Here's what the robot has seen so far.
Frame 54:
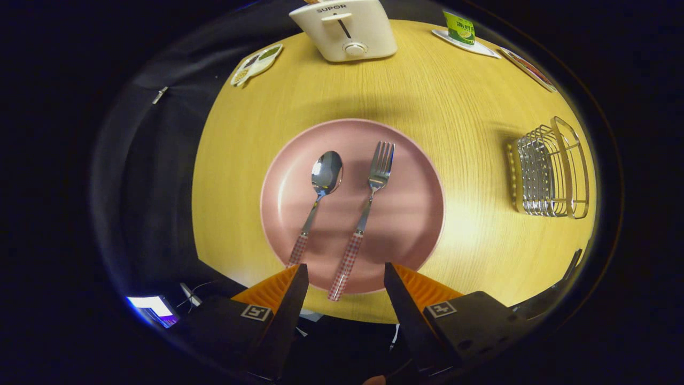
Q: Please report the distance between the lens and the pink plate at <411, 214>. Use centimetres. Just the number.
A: 17.2
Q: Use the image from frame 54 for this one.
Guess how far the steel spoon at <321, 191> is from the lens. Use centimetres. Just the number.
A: 20.1
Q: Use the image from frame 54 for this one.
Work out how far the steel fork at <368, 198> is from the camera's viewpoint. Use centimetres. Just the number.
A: 18.9
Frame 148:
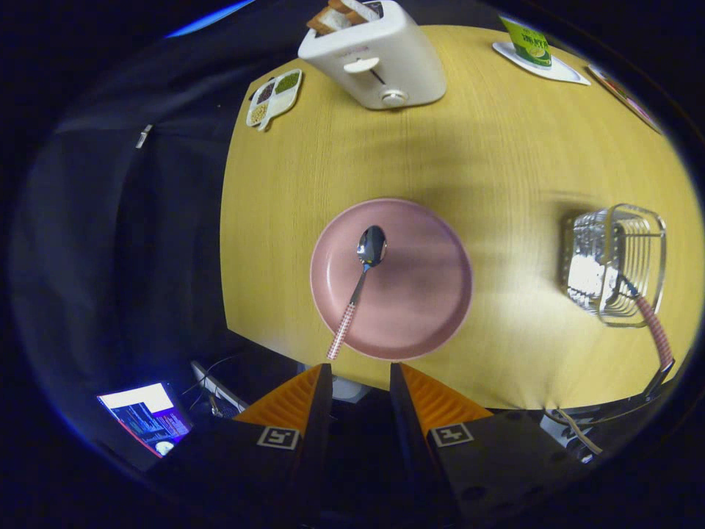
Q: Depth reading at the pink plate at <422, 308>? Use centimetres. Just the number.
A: 27.0
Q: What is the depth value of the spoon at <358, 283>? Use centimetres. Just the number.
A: 31.1
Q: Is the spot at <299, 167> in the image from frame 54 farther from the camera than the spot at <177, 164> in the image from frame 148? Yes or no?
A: No
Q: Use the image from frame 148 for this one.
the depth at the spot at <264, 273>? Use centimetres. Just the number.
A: 42.9
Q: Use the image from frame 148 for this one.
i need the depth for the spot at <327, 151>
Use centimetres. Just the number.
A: 33.6
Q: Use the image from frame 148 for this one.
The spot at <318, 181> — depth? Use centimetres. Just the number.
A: 34.8
